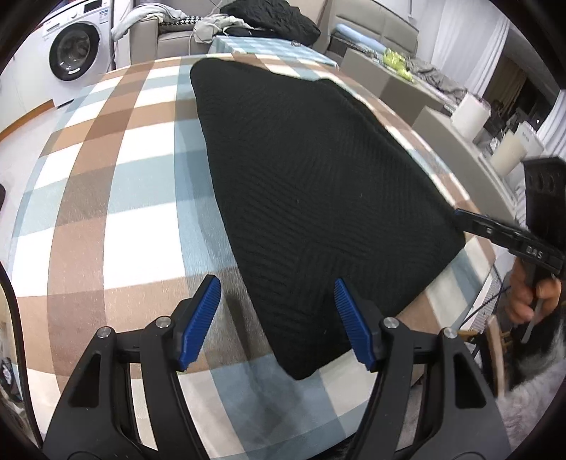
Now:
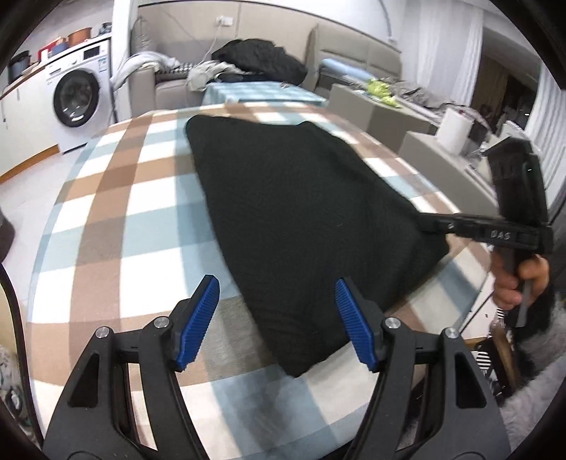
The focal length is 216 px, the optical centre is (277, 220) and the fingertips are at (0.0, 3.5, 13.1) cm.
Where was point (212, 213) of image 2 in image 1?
[214, 165]
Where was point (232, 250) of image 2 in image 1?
[233, 212]
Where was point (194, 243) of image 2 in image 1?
[191, 198]
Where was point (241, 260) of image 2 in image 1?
[243, 225]
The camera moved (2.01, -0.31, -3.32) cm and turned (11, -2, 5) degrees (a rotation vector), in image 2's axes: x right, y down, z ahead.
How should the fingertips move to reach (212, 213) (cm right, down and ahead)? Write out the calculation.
Same point in image 1: (214, 165)
Lens distortion: too large to triangulate
Depth by eye ≈ 20.8 cm
Right of the camera ≈ -6.4 cm
Down from the camera ≈ -0.6 cm
From the fingertips = (right, down, depth) - fingertips = (-6.4, -0.6, 20.8) - (0.0, 3.5, 13.1) = (-6.4, -4.1, 7.7) cm
Between the fingers? no
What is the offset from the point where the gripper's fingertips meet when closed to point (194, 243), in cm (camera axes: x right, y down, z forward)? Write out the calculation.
Same point in image 1: (191, 198)
Lens distortion: small
With the camera's turn undone = (191, 198) rotated by (-11, 2, -5) degrees = (200, 247)
Disparity in x = 200 - 194 = 6 px, too small to triangulate
Depth by eye ≈ 22.1 cm
Right of the camera ≈ -9.0 cm
Down from the camera ≈ 2.5 cm
From the fingertips = (right, down, depth) - fingertips = (-9.0, 2.5, 22.1) - (0.0, 3.5, 13.1) = (-9.0, -1.0, 9.0) cm
Between the fingers? no
